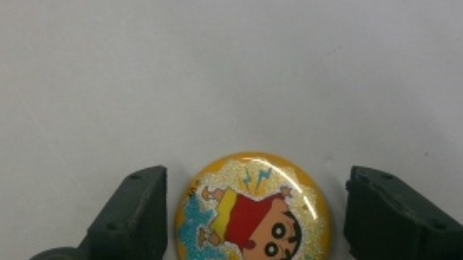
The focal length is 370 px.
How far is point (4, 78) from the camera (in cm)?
11.6
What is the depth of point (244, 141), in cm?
11.0
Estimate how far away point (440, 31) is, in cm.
11.5
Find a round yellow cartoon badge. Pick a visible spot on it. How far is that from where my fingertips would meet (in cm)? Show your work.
Where the fingertips would meet: at (252, 200), depth ~ 11.2 cm
Round yellow cartoon badge: at (252, 227), depth ~ 8.8 cm
Forward = object depth - fingertip depth = 8.8 - 11.2 = -2.4 cm
Right of the fingertips ~ -0.2 cm
Down from the fingertips ~ 0.5 cm
Straight-line distance = sqrt(forward**2 + right**2 + down**2) = sqrt((-2.4)**2 + (-0.2)**2 + 0.5**2) = 2.5 cm
